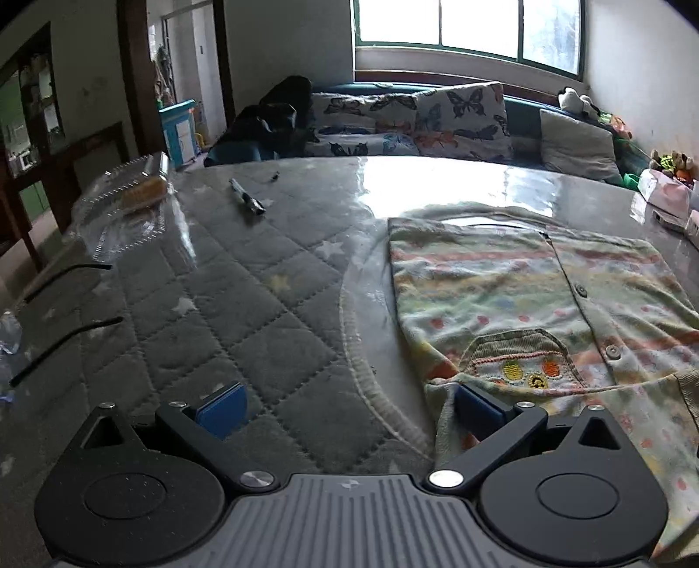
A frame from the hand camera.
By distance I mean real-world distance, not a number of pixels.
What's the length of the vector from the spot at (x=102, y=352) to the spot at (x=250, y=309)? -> 12.9 centimetres.
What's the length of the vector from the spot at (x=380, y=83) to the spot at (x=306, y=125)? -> 56.0 centimetres.
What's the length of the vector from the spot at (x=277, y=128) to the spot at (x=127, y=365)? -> 136.0 centimetres.
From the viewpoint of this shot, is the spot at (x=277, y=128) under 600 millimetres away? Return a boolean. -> False
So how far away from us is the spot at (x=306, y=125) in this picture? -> 160.4 centimetres.
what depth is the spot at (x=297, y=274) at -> 25.9 centimetres.
